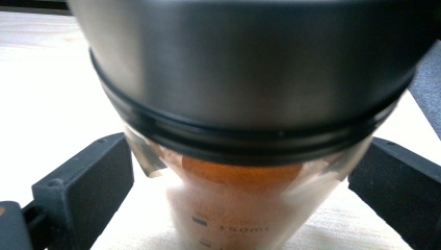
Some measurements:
Operator: What's the distance to pixel (x=414, y=123) from the camera position? Don't use digits.
Robot: Twenty centimetres
Operator: How much farther into the scene does pixel (x=57, y=63) lie than pixel (x=330, y=222)? Don't use digits.
Robot: Ten centimetres
Operator: Which of the two, pixel (x=372, y=231) or pixel (x=63, y=41), is further from the camera?
Robot: Pixel (x=63, y=41)
Operator: Is pixel (x=61, y=63) nearer to the point the photo was taken from than pixel (x=359, y=226)?
Robot: No
Operator: What is the distance between pixel (x=372, y=231) and pixel (x=414, y=123), measured point to point? Don't use digits.
Robot: Twelve centimetres
